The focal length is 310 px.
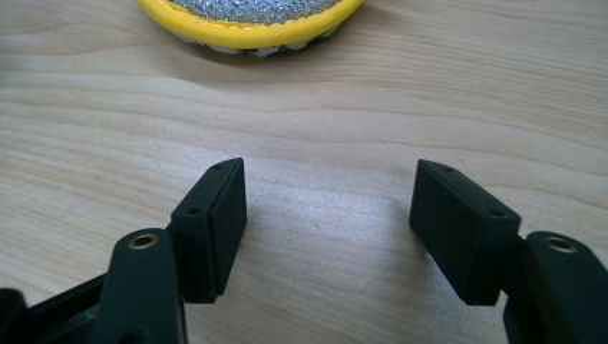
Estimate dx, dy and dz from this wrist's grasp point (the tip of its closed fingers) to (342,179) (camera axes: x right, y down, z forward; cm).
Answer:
(0.6, -0.3, 0.4)

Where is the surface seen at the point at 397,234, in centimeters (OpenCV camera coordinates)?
(3.3, 2.2, 10.7)

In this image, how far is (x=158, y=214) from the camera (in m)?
0.109

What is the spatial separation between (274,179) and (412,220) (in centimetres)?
5.1

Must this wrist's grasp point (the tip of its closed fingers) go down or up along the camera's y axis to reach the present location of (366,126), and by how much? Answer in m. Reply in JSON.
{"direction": "up", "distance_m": 0.025}

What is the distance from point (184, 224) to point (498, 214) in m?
0.067

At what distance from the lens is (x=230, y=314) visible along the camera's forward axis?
3.74 inches

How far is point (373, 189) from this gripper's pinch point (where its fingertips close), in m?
0.017

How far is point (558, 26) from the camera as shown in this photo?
16.0 centimetres

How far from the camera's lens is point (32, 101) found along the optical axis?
0.437 ft

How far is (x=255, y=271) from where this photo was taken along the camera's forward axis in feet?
0.332

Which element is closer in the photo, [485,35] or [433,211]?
[433,211]

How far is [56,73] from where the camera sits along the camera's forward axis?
0.462ft

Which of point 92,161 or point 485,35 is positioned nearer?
point 92,161

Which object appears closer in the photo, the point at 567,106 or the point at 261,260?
the point at 261,260

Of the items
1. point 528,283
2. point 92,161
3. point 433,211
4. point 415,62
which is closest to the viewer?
point 528,283

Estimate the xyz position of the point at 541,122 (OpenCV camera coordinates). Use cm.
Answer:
(10.1, -2.1, 13.1)

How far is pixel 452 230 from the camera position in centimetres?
7.5

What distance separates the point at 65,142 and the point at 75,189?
0.076 feet

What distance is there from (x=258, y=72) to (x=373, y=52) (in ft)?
0.182

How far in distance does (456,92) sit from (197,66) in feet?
0.386

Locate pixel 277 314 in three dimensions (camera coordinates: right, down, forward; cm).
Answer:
(-0.8, 4.4, 9.5)

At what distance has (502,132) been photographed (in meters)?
0.128

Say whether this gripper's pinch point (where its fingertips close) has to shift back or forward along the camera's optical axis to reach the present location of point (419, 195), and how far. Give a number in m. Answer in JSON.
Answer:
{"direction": "back", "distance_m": 0.022}

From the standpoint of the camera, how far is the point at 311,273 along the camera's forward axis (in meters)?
0.101

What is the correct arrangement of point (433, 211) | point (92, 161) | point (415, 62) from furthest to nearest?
1. point (415, 62)
2. point (92, 161)
3. point (433, 211)
